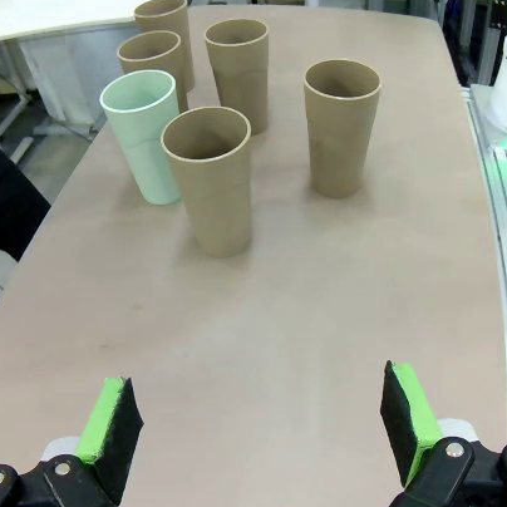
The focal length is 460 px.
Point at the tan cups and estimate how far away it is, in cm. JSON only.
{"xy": [210, 178], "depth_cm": 42.3}
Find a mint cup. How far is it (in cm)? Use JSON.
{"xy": [143, 136], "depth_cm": 50.0}
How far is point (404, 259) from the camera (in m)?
0.501
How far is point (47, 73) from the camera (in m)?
2.158
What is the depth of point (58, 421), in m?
0.428
